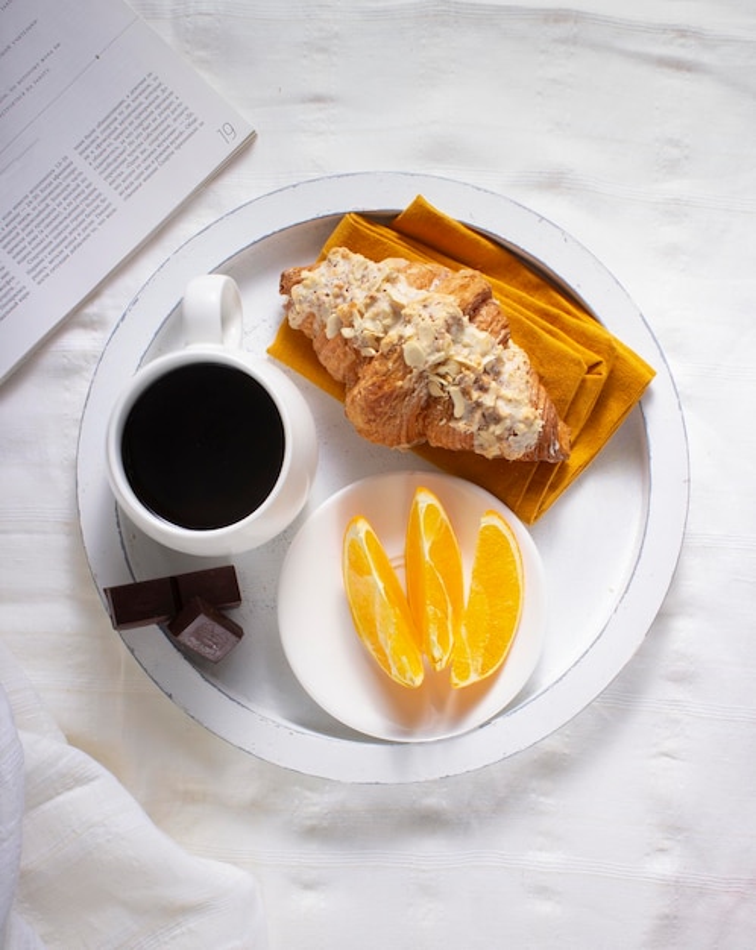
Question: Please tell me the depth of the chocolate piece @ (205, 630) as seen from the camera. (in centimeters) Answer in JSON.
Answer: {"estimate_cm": 66.6}

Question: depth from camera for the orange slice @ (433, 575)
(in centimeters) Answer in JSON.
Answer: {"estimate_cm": 65.6}

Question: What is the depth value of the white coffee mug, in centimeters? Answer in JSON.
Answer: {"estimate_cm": 62.9}

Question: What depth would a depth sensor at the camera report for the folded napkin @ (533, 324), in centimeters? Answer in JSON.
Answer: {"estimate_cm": 67.4}

